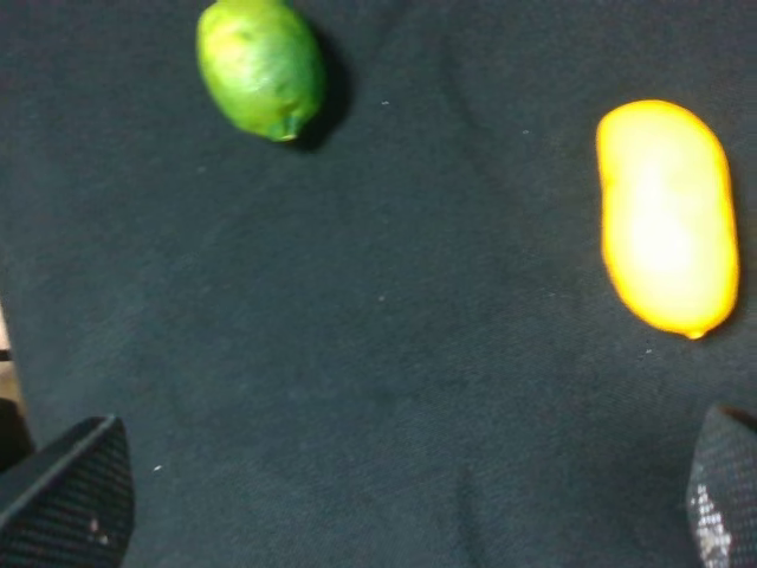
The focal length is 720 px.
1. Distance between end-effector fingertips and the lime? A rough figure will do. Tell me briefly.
Estimated at 29 cm.
